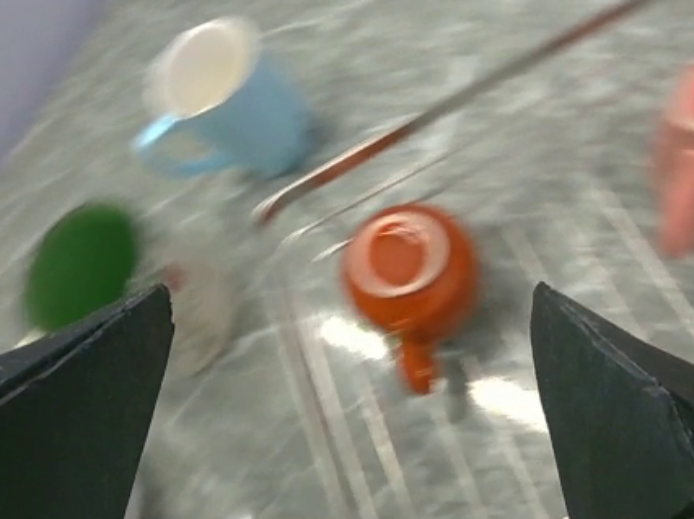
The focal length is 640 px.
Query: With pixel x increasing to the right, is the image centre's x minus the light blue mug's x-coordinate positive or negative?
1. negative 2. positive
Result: 2
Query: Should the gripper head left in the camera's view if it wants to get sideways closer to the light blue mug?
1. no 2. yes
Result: 2
